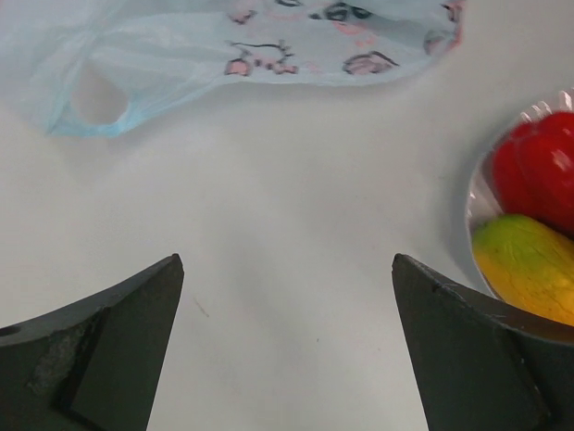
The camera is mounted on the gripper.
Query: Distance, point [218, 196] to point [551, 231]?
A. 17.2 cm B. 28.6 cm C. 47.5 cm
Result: B
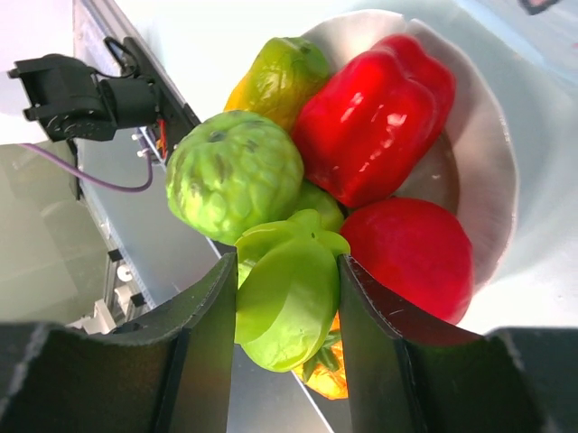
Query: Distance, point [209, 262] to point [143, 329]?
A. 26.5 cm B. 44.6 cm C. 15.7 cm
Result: B
